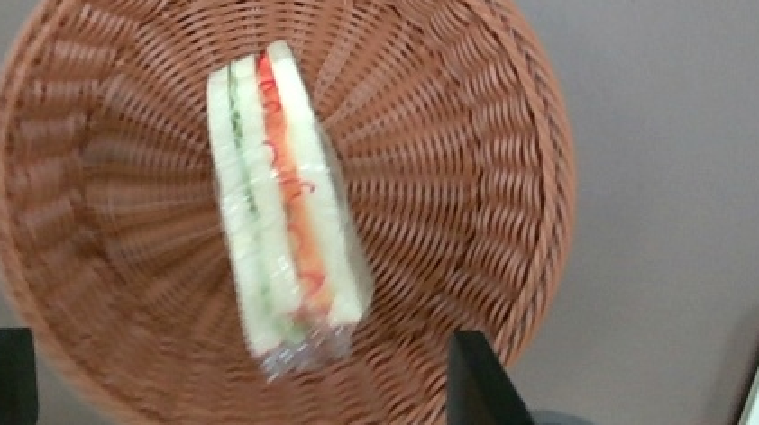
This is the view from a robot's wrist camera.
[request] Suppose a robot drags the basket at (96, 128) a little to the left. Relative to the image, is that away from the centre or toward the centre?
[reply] Away from the centre
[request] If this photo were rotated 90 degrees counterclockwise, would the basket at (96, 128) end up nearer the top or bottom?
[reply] Bottom
